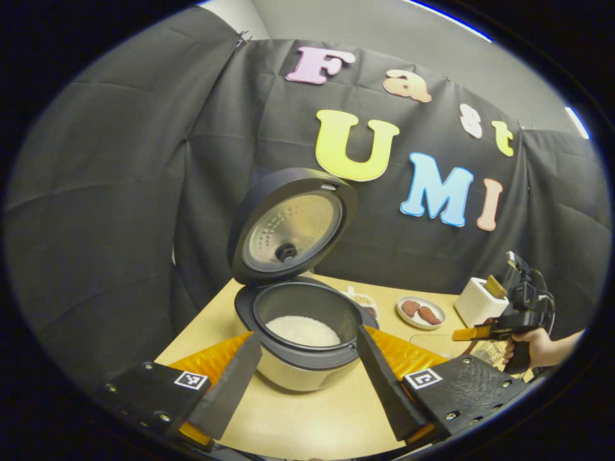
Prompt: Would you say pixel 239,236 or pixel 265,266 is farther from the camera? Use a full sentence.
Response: Of pixel 239,236 and pixel 265,266, the more distant from the viewpoint is pixel 265,266.

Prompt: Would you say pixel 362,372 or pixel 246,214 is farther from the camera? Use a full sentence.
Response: Of pixel 362,372 and pixel 246,214, the more distant from the viewpoint is pixel 362,372.

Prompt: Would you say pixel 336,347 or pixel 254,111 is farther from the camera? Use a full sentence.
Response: Of pixel 336,347 and pixel 254,111, the more distant from the viewpoint is pixel 254,111.

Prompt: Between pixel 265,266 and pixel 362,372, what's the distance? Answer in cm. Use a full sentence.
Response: distance from pixel 265,266 to pixel 362,372 is roughly 38.4 cm

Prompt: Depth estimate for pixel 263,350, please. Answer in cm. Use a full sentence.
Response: Judging by eye, pixel 263,350 is 27.2 cm from the camera.

